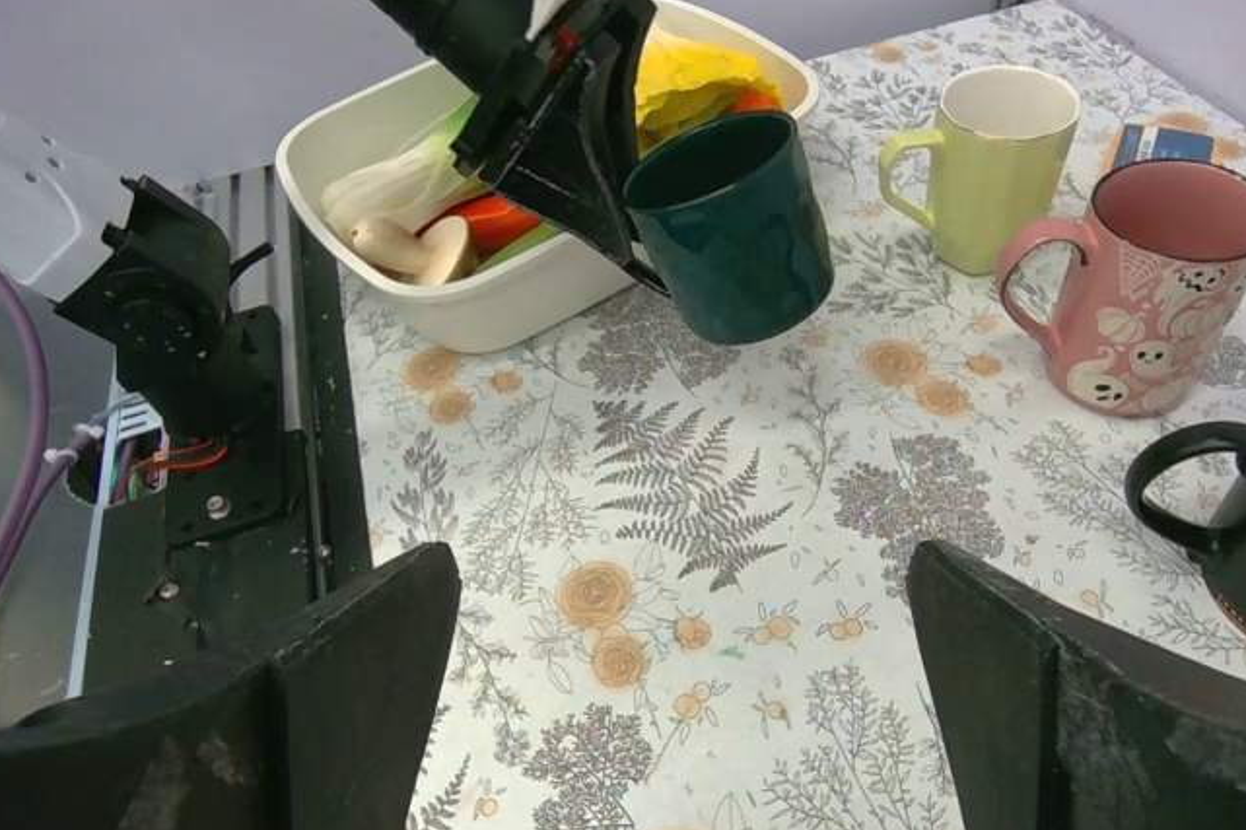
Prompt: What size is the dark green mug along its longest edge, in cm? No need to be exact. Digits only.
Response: 11

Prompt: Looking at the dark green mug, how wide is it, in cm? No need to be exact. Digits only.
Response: 8

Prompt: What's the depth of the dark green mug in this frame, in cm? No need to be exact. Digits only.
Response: 37

